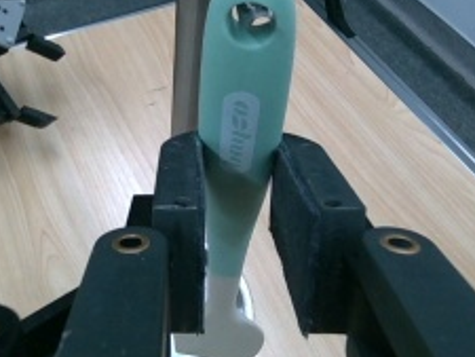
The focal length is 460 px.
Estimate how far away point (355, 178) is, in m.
0.52
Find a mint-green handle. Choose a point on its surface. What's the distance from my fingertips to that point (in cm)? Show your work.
Where the fingertips would meet: at (233, 168), depth ≈ 11.2 cm
Mint-green handle: at (245, 51), depth ≈ 8.5 cm
Forward = object depth − fingertip depth = 8.5 − 11.2 = -2.7 cm
Right of the fingertips ≈ 0.0 cm
Down from the fingertips ≈ -2.3 cm
Straight-line distance = √(forward² + right² + down²) = √((-2.7)² + 0.0² + (-2.3)²) = 3.5 cm
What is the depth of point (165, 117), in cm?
56.1
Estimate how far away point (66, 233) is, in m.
0.47
